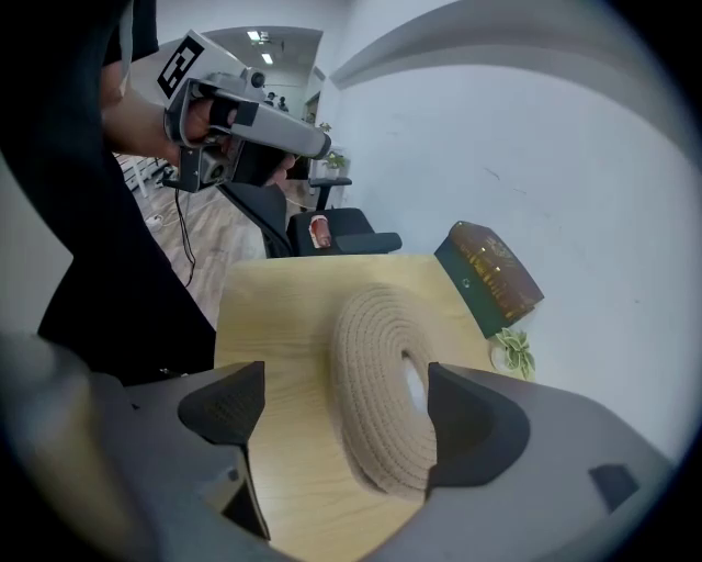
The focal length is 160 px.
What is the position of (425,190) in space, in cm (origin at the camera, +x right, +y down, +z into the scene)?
(29.4, -35.8, 56.7)

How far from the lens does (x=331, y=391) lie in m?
0.187

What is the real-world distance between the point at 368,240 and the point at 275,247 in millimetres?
340

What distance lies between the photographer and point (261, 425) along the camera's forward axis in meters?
0.143

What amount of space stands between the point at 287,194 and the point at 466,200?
1.950 m

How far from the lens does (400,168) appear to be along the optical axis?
26.49 inches

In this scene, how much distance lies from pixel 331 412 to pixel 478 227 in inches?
18.44

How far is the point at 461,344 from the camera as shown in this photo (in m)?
0.267

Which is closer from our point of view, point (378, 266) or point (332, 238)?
point (378, 266)

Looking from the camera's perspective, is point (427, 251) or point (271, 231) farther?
point (427, 251)

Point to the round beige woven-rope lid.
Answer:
[377,374]

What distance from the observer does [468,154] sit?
366mm

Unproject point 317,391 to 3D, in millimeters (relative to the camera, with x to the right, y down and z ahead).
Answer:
(-40, 136, 183)

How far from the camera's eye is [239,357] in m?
0.183

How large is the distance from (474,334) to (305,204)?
1897 millimetres

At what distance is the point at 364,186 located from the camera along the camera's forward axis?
1.018 m

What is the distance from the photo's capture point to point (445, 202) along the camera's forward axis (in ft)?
1.608

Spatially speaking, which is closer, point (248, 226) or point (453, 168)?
point (453, 168)
